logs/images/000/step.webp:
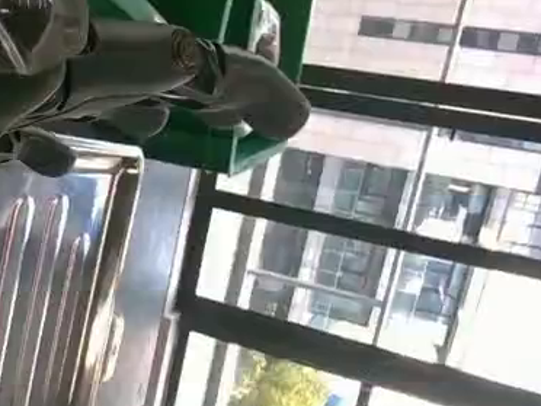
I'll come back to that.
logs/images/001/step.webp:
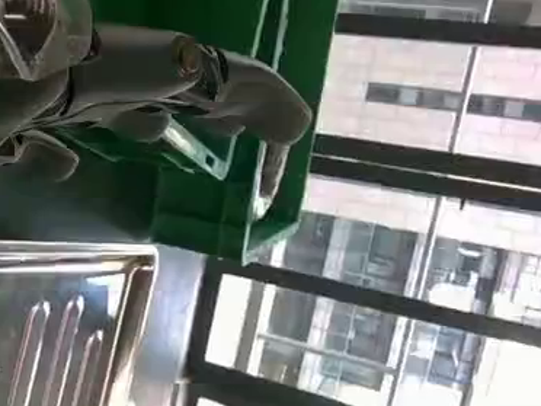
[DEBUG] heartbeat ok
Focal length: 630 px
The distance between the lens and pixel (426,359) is 9.0 feet.
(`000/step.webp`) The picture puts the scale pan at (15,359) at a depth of 1.3 feet.
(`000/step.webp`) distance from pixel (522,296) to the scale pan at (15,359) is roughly 8.4 feet
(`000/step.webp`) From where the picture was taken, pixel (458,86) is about 9.5 feet away.
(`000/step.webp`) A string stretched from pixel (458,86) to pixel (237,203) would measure 3.5 feet.
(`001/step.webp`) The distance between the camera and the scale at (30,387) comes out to 1.2 feet.
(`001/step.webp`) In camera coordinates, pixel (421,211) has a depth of 9.6 feet.
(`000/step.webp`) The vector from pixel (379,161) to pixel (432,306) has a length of 2.2 feet.
